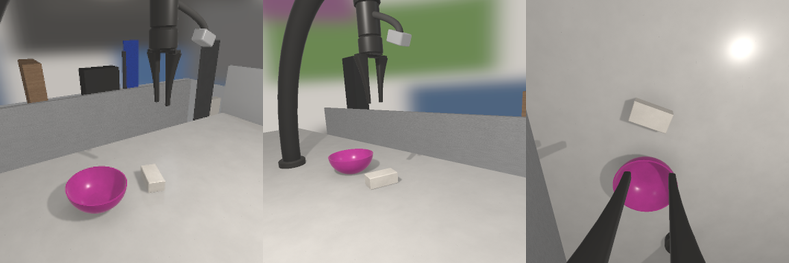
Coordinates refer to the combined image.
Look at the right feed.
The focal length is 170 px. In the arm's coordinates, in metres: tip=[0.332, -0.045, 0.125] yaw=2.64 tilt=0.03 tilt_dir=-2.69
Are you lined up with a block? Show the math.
Block: at (650, 115)
Going straight down, the gripper lands at: (656, 111)
Error right in the image ≈ -0.012 m
Error up in the image ≈ -0.008 m
Image right, in the arm's axes = (cos(yaw), sin(yaw)) = (cos(2.64), sin(2.64)) = (-0.877, 0.481)
Image up, in the arm's axes = (-sin(yaw), cos(yaw)) = (-0.481, -0.877)
Move = error right * image right + error up * image up = -0.012 * (-0.877, 0.481) + (-0.008) * (-0.481, -0.877) = (0.014, 0.001) m
Target = tip + move = (0.332, -0.045) + (0.014, 0.001) = (0.346, -0.044) m
Distance to move = sqrt(0.014^2 + 0.001^2) = 0.014 m
Lined up (within 0.02 m)? 0.014 < 0.02, so yes
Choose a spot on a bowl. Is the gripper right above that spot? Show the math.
Bowl: at (645, 183)
Going straight down, the gripper lands at: (656, 111)
Error right in the image ≈ -0.025 m
Error up in the image ≈ -0.191 m
Image right, in the arm's axes = (cos(yaw), sin(yaw)) = (cos(2.64), sin(2.64)) = (-0.877, 0.481)
Image up, in the arm's axes = (-sin(yaw), cos(yaw)) = (-0.481, -0.877)
Move = error right * image right + error up * image up = -0.025 * (-0.877, 0.481) + (-0.191) * (-0.481, -0.877) = (0.114, 0.155) m
Target = tip + move = (0.332, -0.045) + (0.114, 0.155) = (0.446, 0.110) m
Distance to move = sqrt(0.114^2 + 0.155^2) = 0.192 m
Lined up (within 0.02 m)? 0.192 >= 0.02, so no
